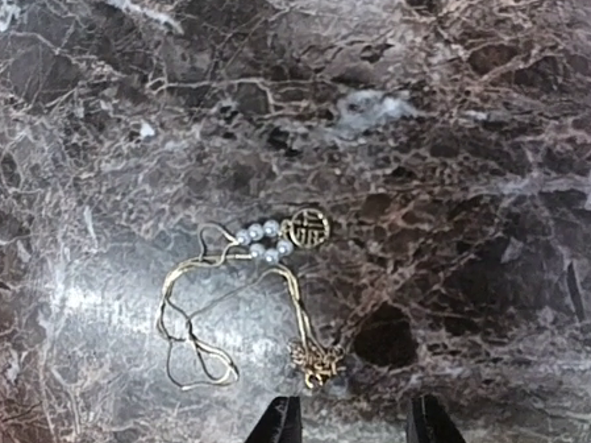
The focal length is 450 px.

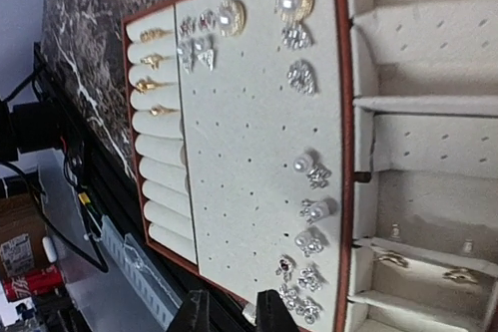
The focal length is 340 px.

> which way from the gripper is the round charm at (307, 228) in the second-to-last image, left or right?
left
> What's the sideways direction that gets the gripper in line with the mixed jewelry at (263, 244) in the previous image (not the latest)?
left
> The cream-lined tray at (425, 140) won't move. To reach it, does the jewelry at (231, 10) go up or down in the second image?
down
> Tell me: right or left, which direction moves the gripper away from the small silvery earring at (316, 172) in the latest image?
left
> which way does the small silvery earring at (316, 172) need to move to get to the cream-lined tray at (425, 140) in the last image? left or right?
right
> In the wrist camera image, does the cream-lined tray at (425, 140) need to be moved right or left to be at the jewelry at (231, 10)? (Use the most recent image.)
left
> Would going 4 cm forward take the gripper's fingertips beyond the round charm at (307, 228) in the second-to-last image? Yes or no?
Yes.
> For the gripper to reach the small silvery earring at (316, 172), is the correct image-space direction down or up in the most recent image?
up
